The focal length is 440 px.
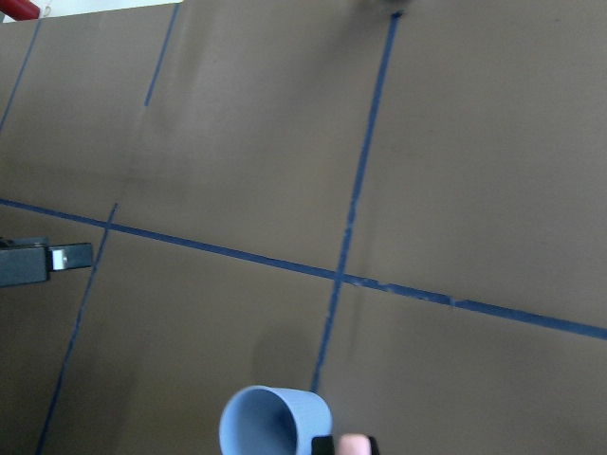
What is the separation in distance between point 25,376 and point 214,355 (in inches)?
14.37

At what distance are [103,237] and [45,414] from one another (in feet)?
0.907

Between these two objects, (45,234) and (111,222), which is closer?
(111,222)

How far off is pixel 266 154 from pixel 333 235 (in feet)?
0.513

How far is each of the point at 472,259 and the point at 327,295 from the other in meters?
0.164

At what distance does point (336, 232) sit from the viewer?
1.720 feet

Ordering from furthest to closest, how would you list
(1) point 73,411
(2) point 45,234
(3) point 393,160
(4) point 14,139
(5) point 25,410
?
(4) point 14,139, (2) point 45,234, (5) point 25,410, (1) point 73,411, (3) point 393,160

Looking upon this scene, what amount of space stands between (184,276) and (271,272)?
138 mm

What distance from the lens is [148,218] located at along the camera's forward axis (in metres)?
0.662

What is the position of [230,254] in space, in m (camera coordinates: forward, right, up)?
(0.583, -0.098, -0.038)

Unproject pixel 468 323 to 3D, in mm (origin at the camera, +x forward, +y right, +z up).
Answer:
(439, 163, -98)

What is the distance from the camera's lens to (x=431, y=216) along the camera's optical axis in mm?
480

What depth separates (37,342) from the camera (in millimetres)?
699

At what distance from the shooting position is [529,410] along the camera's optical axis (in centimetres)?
39.9

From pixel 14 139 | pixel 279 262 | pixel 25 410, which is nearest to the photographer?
pixel 279 262

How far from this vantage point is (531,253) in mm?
429

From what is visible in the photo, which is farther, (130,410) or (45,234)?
(45,234)

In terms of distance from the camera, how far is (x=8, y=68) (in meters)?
0.952

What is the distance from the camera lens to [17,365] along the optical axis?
70.7cm

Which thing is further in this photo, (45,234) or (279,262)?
(45,234)

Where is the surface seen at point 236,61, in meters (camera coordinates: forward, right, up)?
(0.662, -0.103, 0.249)

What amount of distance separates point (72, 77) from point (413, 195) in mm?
708

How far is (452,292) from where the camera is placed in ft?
1.484
